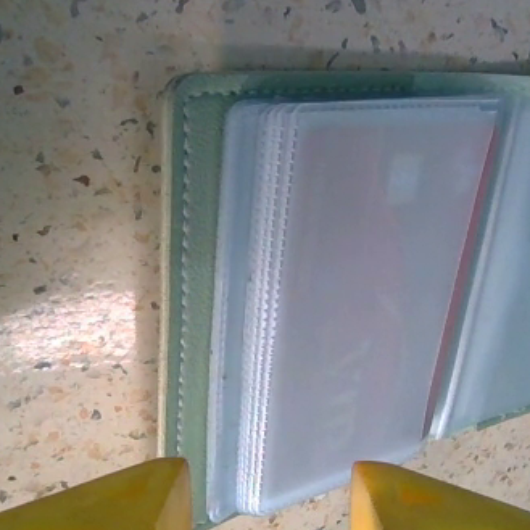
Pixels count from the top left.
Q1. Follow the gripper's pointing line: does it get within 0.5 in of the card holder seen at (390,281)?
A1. No.

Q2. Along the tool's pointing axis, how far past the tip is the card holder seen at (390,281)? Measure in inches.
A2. Approximately 2.2 in.

